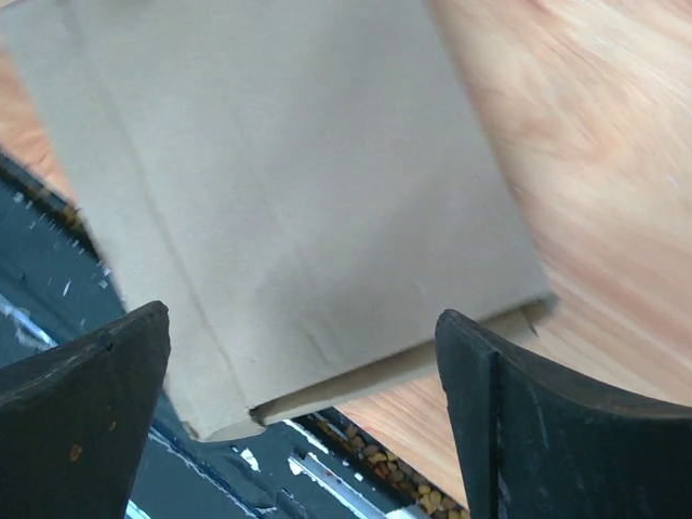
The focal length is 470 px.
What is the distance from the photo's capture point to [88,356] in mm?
95

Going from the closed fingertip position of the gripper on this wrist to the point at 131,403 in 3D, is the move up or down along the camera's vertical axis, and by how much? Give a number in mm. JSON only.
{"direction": "down", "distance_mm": 20}

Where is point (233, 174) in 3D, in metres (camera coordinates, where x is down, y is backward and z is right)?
(-0.037, -0.199, -0.049)

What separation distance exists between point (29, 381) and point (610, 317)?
0.209 meters

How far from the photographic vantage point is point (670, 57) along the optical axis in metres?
0.180

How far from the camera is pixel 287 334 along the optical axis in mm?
201

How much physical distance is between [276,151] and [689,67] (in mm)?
162

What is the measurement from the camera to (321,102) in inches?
7.58

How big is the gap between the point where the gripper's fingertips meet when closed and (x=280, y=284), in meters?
0.053

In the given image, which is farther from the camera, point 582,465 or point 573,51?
point 573,51

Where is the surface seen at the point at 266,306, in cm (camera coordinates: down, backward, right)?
(2.1, -20.2, -3.5)

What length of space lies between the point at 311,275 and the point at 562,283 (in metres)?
0.108

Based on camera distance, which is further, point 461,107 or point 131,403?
point 461,107

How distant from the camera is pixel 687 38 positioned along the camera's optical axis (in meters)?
0.178

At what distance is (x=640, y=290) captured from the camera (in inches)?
7.78

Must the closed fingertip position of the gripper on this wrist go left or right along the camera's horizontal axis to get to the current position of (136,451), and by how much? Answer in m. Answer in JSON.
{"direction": "left", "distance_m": 0.041}

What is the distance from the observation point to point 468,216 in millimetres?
190

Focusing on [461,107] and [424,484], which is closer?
[461,107]

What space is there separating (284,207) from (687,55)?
16.4cm

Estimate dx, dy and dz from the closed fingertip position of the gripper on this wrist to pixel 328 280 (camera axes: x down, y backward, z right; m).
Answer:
(-0.008, -0.047, 0.007)

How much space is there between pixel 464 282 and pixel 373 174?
0.057m

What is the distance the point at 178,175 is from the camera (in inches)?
8.03

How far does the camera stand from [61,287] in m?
0.264

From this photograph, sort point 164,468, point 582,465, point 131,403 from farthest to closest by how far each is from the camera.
point 164,468
point 131,403
point 582,465

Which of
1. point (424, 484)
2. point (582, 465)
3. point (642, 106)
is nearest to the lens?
point (582, 465)

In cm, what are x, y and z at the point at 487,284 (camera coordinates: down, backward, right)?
(1.0, -18.9, 5.6)

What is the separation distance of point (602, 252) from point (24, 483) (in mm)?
207
